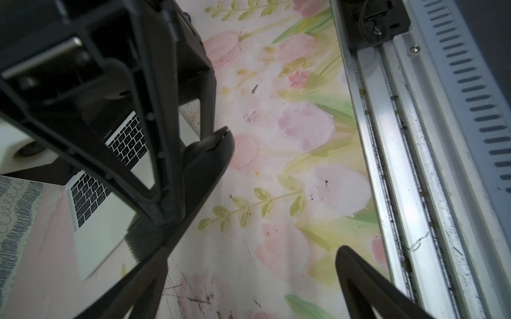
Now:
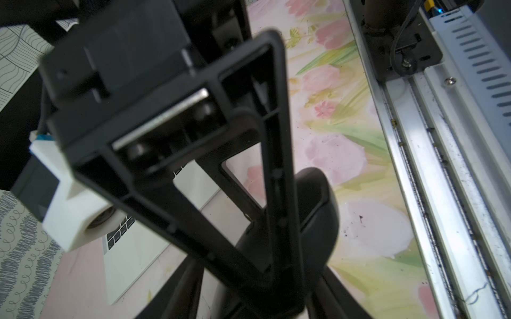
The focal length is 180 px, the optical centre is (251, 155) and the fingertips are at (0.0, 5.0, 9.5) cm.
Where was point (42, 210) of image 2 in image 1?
out of view
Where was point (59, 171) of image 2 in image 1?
out of view
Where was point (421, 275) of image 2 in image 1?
[375, 230]
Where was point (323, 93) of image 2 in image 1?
[297, 63]
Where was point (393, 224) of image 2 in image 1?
[354, 187]
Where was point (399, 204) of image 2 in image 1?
[361, 167]
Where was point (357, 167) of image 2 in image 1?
[326, 135]
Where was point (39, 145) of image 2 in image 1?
out of view
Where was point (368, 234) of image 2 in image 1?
[332, 197]
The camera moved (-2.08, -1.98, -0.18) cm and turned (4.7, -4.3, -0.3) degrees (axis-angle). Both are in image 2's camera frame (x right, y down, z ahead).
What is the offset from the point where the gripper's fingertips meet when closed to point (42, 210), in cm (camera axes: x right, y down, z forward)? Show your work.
Match in image 1: out of view, so can't triangulate
Depth ≈ 9.0 cm
Right of the camera ≈ -10.5 cm
Down from the camera ≈ 2.6 cm
From the fingertips = (right, down, depth) − fingertips = (-10.5, 2.6, 9.0) − (0.0, 5.0, 9.5) = (-10.5, -2.4, -0.5) cm
Would closing now pinch that exact spot? no
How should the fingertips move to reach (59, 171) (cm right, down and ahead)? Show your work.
Match in image 1: out of view, so can't triangulate
Depth ≈ 8.8 cm
Right of the camera = (x − centre x) × depth ÷ focal length = (59 − 251) × 8.8 ÷ 180 = -9.4 cm
Down from the camera = (y − centre y) × depth ÷ focal length = (171 − 155) × 8.8 ÷ 180 = 0.8 cm
From the fingertips = (right, down, depth) − fingertips = (-9.4, 0.8, 8.8) − (0.0, 5.0, 9.5) = (-9.4, -4.2, -0.7) cm
Would closing now pinch that exact spot? no
